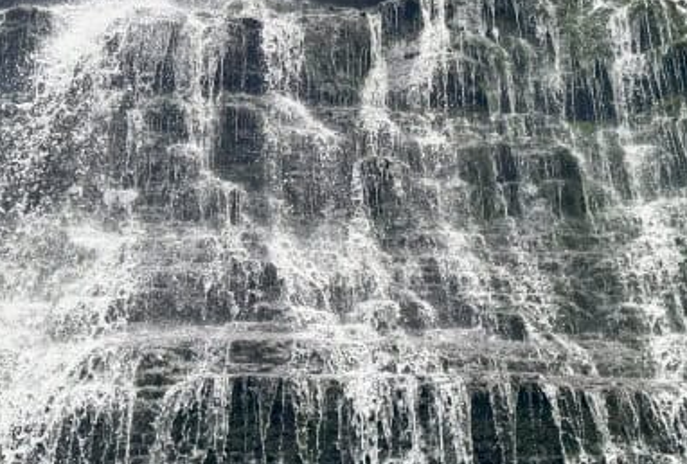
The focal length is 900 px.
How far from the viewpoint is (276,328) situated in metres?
10.0

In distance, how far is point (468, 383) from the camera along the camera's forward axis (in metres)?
8.81

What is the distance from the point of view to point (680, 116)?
12.6m

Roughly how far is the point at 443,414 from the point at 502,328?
2032 mm

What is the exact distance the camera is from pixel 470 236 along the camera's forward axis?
38.4ft

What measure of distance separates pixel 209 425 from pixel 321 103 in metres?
6.36

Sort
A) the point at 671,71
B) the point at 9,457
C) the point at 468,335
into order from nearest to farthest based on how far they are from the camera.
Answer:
the point at 9,457
the point at 468,335
the point at 671,71

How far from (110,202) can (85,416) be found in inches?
158

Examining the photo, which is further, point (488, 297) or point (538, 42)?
point (538, 42)

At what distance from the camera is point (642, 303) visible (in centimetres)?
1065

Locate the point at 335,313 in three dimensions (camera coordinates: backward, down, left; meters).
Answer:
(-10.40, 0.92, 0.09)

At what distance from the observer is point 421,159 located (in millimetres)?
12614

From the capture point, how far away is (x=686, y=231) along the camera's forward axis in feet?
37.2

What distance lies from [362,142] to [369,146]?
13 centimetres

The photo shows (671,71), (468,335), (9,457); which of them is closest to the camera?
(9,457)

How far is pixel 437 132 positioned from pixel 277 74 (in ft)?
8.71

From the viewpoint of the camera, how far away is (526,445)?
8.66 m

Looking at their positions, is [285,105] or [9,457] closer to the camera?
[9,457]

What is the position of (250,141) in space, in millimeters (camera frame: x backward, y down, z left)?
(-12709, -1290, 1310)

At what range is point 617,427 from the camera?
879cm

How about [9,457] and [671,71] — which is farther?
[671,71]

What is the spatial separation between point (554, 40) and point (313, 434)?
8.17 meters

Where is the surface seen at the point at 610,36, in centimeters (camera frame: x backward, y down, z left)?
(-1377, -301, -413)
